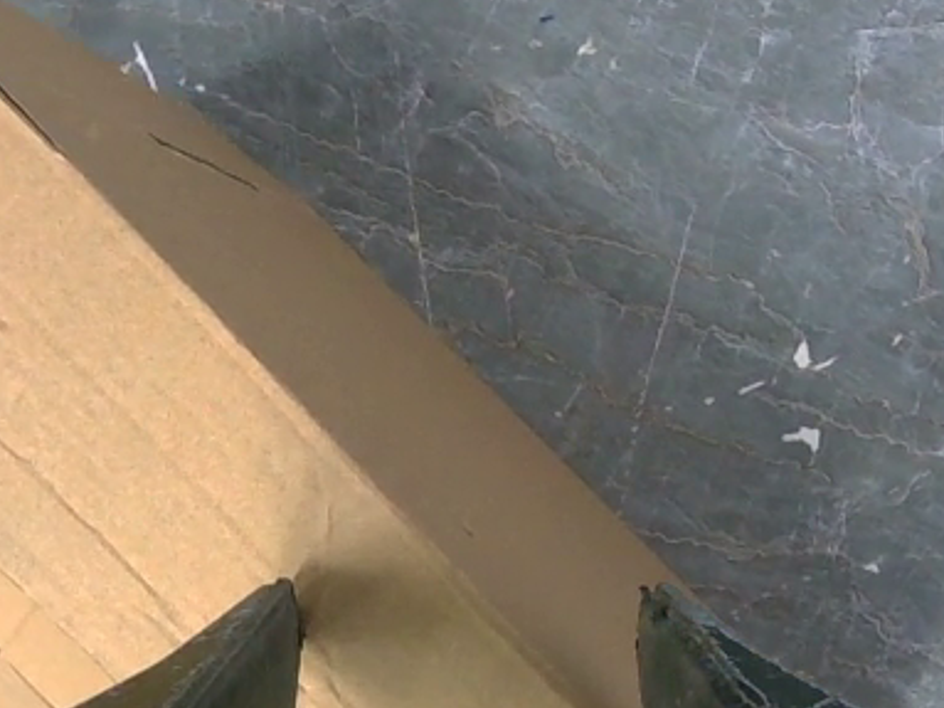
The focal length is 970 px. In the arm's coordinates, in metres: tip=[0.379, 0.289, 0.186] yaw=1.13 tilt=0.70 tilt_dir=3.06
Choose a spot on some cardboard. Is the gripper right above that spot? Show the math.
Cardboard: pixel (151, 398)
Where the gripper would land: (466, 607)
Offset right in the image ≈ -0.047 m
Offset up in the image ≈ 0.032 m
Image right, in the arm's axes = (cos(yaw), sin(yaw)) = (cos(1.13), sin(1.13)) = (0.427, 0.904)
Image up, in the arm's axes = (-sin(yaw), cos(yaw)) = (-0.904, 0.427)
Move = offset right × image right + offset up × image up = -0.047 × (0.427, 0.904) + 0.032 × (-0.904, 0.427) = (-0.049, -0.029) m
Goal = tip + move = (0.379, 0.289) + (-0.049, -0.029) = (0.330, 0.260) m
Distance to move = √((-0.049)² + (-0.029)²) = 0.057 m
Lined up (within 0.02 m)? 0.057 ≥ 0.02, so no
